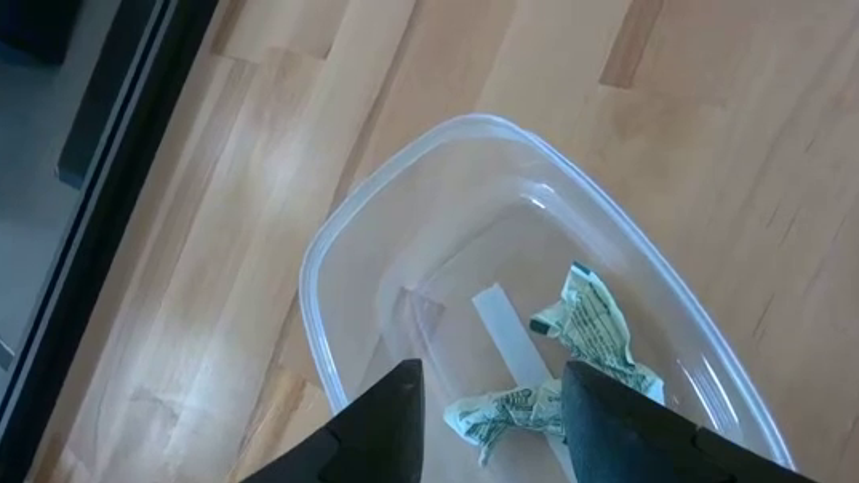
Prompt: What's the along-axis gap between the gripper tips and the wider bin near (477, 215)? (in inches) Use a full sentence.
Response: Depth-wise, along the approach, the wider bin near (477, 215) lies in front of the fingers by 3.7 in.

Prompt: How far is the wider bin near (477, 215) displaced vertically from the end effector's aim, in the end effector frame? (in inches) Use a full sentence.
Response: The vertical component of the wider bin near (477, 215)'s offset from the gripper axis, in the wrist image, is 0.7 in up.

